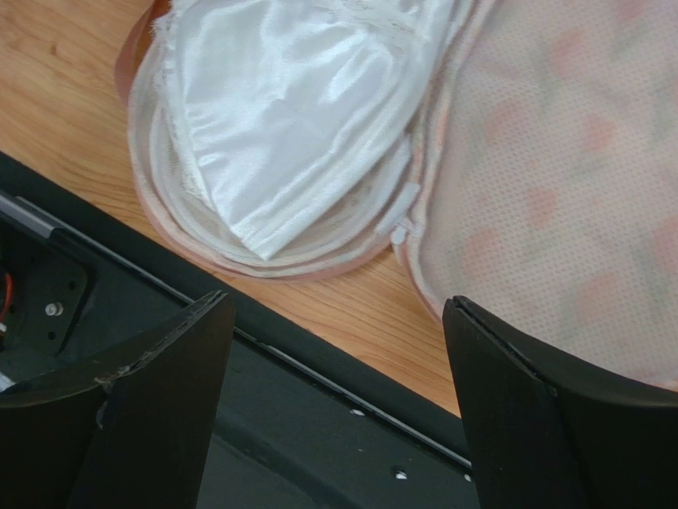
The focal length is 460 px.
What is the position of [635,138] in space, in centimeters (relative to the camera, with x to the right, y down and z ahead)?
(15.8, -6.1, 24.0)

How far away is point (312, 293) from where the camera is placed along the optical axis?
285 mm

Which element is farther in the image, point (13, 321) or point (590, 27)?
point (13, 321)

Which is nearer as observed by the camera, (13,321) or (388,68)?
(388,68)

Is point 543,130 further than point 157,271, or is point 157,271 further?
point 157,271

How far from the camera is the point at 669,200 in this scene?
236 mm

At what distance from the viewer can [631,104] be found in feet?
0.788

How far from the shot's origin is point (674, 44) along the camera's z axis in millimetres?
235

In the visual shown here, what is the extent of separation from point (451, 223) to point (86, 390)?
22.0cm

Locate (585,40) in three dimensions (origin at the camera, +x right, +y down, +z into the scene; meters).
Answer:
(0.134, -0.116, 0.245)

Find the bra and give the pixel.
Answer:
(284, 116)

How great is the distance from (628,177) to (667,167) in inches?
0.77

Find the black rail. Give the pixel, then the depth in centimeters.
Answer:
[316,404], 28.2 centimeters

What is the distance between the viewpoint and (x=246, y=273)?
0.262 metres

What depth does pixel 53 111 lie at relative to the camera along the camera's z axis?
33.6cm

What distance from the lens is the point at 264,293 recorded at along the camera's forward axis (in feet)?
0.961

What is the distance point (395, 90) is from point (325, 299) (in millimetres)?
128

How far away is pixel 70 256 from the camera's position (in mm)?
325

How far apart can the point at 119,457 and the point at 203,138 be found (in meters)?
0.208
